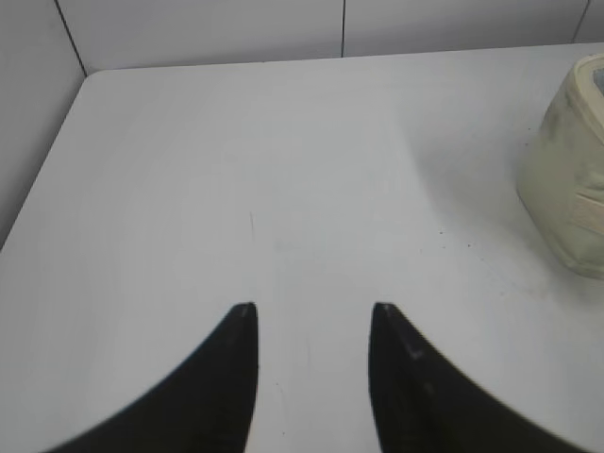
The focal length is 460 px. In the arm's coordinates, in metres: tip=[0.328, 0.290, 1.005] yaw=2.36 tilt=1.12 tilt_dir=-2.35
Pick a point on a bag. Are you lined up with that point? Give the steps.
Bag: pixel (567, 178)
Spot straight below the gripper: below the image
Gap right in the image ≈ 0.209 m
Gap up in the image ≈ 0.224 m
Image right, in the arm's axes = (cos(yaw), sin(yaw)) = (cos(2.36), sin(2.36)) = (-0.710, 0.704)
Image up, in the arm's axes = (-sin(yaw), cos(yaw)) = (-0.704, -0.710)
Move = gap right × image right + gap up × image up = 0.209 × (-0.710, 0.704) + 0.224 × (-0.704, -0.710) = (-0.306, -0.012) m
Goal = tip + move = (0.328, 0.290) + (-0.306, -0.012) = (0.022, 0.278) m
Distance to move = √((-0.306)² + (-0.012)²) = 0.306 m
Lined up (within 0.02 m)? 0.306 ≥ 0.02, so no
